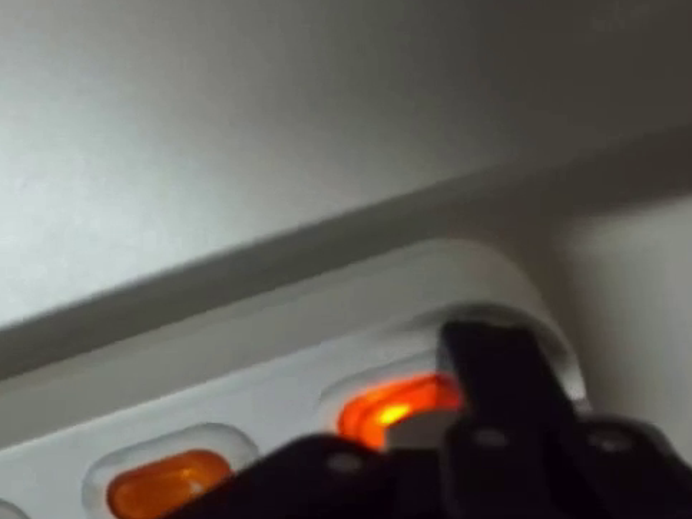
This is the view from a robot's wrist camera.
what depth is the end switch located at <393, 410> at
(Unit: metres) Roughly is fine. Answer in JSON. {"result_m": 0.18}
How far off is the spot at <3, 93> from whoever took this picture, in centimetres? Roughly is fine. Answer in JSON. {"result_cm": 18}
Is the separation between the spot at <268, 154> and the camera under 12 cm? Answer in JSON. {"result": false}
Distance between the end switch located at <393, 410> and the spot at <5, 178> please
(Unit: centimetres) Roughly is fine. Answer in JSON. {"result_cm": 8}
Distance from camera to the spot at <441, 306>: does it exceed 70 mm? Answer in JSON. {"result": true}
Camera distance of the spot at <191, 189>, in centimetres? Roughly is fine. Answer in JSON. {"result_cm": 19}
